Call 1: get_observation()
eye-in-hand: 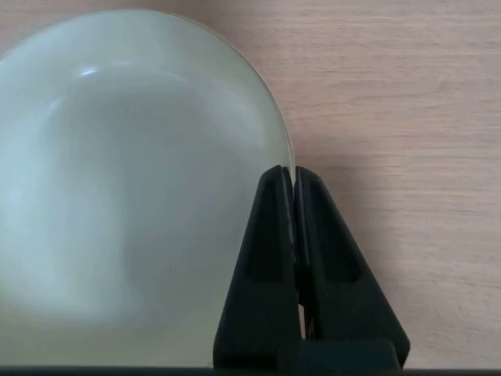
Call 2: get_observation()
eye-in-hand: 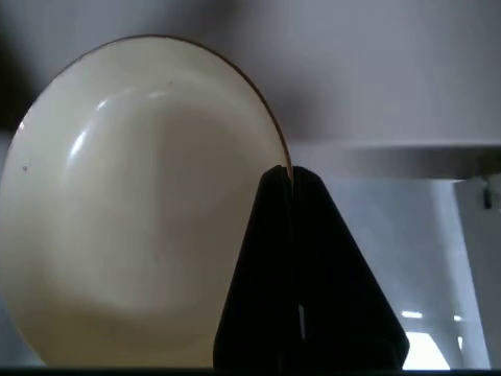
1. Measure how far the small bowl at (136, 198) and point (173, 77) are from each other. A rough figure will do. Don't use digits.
seven centimetres
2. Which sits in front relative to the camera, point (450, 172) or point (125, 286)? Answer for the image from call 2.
point (125, 286)
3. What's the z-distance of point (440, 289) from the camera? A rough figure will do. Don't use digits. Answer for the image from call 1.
thirteen centimetres
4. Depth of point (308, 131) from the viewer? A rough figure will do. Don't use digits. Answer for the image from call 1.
fifteen centimetres
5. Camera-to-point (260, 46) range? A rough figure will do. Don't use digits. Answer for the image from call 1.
sixteen centimetres
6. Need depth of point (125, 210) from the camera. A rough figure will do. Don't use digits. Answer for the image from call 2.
twenty centimetres
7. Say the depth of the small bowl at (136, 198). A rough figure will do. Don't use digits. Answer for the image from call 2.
twenty centimetres
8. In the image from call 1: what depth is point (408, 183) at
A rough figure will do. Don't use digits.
fourteen centimetres
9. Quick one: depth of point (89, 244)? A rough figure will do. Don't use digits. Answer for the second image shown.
nineteen centimetres
